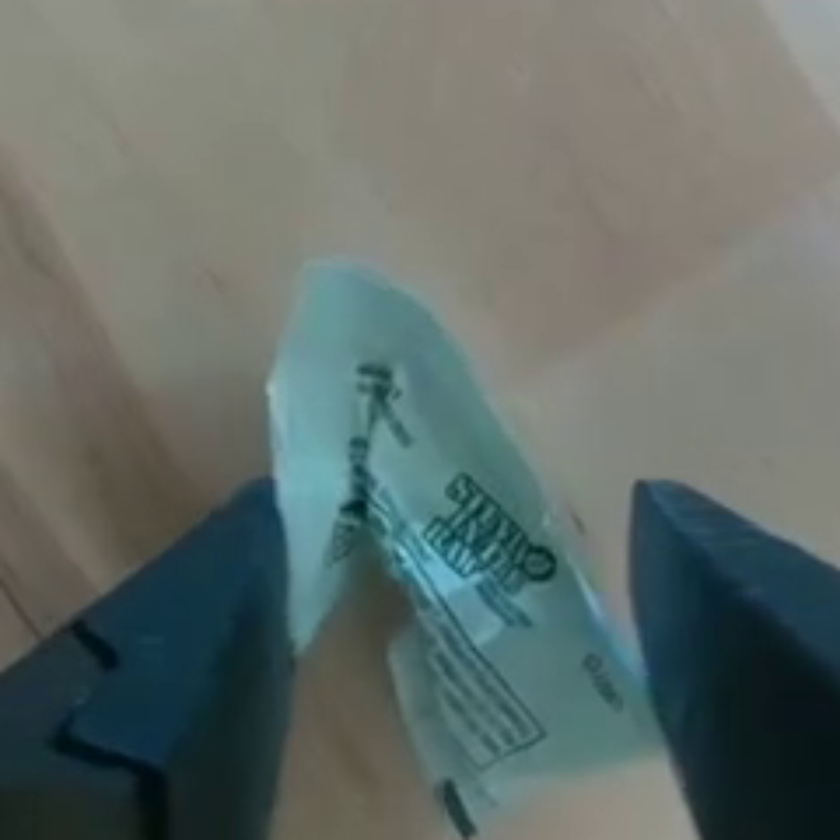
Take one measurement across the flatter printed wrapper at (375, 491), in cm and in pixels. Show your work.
Physical size ~ 4.8 cm
Endpoints: (283, 333), (545, 784)
Apparent size = sqrt((545 - 283)**2 + (784 - 333)**2) = 522 px
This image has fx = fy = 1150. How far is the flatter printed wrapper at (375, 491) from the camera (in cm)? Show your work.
Depth = focal length * physical size / apparent size = 1150 * 4.8 / 522 = 10.6 cm
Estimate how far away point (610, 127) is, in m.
0.114
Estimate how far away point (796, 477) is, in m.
0.117
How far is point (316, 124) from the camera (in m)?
0.109
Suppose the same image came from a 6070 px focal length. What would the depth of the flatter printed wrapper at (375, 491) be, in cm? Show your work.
Depth = focal length * physical size / apparent size = 6070 * 4.8 / 522 = 55.8 cm
